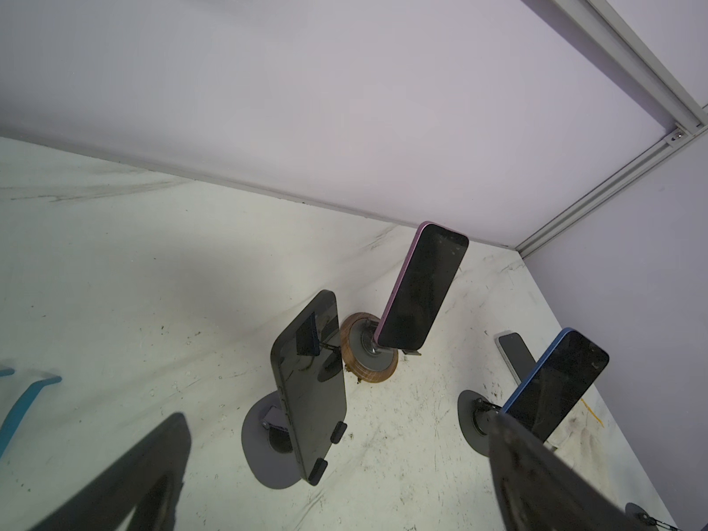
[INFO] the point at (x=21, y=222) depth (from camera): 0.29 meters
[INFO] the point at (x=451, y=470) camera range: 0.39 meters
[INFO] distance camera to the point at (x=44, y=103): 0.34 meters
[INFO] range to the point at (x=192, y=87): 0.37 meters
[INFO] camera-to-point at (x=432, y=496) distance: 0.36 meters
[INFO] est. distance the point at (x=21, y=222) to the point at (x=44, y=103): 0.15 meters
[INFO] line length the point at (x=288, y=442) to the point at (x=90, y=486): 0.27 meters
